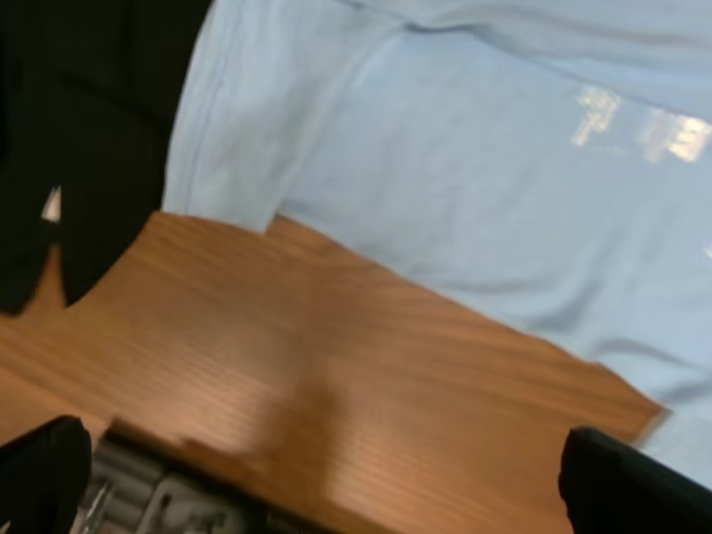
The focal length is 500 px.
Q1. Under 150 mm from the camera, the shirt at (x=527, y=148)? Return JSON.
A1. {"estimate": false}

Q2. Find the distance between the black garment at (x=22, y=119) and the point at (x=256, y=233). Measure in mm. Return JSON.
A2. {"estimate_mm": 164}

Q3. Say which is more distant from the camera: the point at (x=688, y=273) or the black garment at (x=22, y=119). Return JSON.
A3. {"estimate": "point at (x=688, y=273)"}

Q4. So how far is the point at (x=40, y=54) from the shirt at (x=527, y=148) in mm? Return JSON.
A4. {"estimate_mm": 313}

